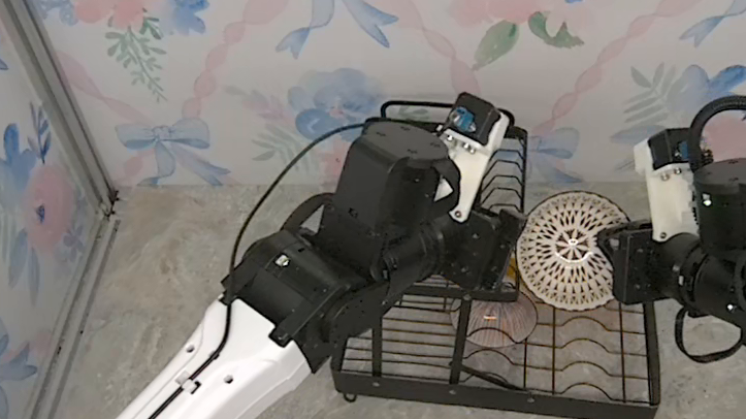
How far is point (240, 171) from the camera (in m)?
1.239
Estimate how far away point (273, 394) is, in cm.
48.0
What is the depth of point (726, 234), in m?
0.559
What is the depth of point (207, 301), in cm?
109.4
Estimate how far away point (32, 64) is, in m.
1.034
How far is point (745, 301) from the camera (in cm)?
54.0
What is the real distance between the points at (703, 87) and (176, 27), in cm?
74.5
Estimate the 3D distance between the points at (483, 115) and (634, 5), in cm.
55.1
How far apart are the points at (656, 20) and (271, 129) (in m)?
0.575
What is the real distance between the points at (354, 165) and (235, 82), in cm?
68.2
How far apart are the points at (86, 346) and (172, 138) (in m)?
0.342
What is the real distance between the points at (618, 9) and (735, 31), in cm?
16.7
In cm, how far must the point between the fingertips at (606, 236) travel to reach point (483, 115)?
23.8
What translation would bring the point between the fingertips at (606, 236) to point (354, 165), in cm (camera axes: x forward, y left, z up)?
-25.9, 22.3, 3.4
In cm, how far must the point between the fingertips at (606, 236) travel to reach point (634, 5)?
42.5
